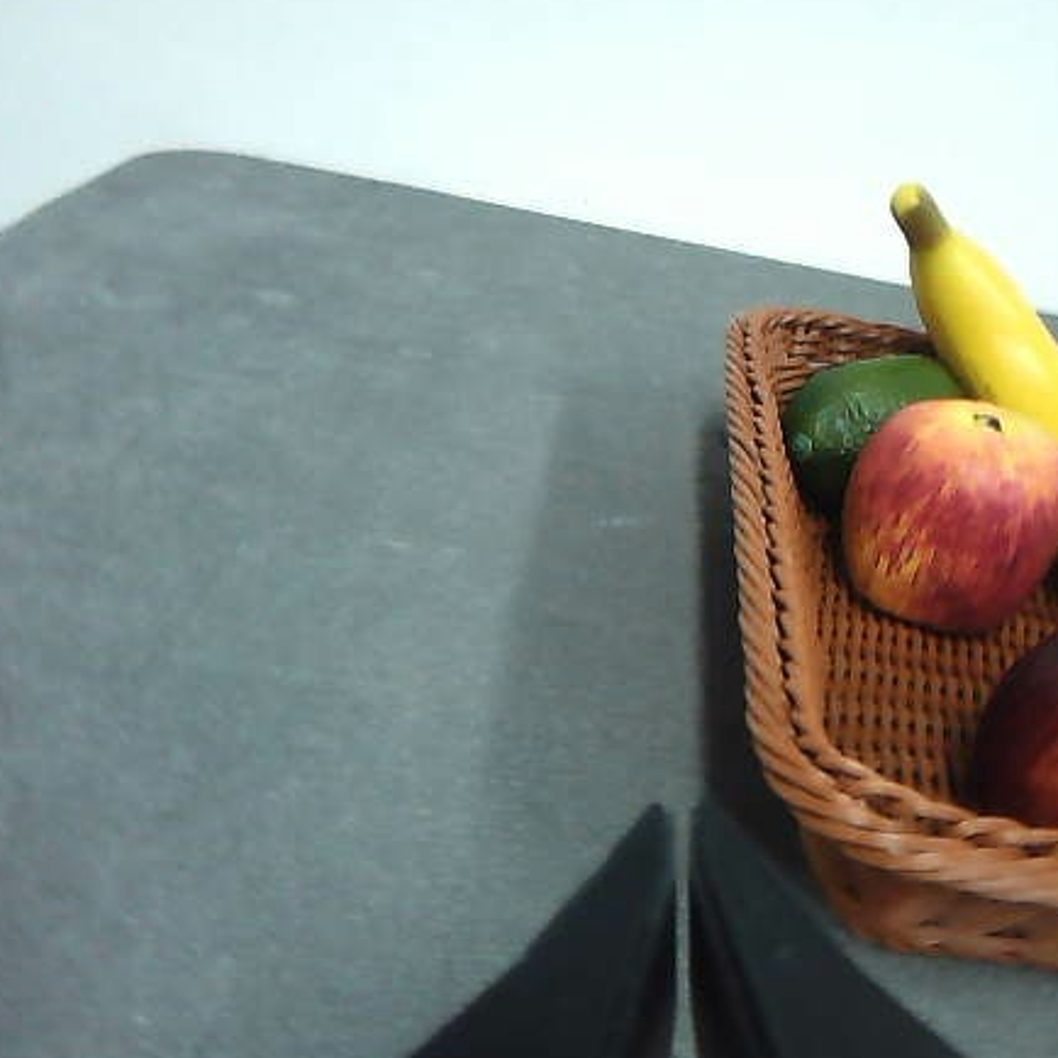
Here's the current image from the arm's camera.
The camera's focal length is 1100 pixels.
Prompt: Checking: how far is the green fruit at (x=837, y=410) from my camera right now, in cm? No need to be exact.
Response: 39

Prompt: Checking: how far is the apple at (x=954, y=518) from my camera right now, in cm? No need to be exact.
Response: 33

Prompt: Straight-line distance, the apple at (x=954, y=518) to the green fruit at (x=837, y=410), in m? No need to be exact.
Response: 0.08

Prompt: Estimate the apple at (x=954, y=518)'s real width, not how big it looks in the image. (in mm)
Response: 65

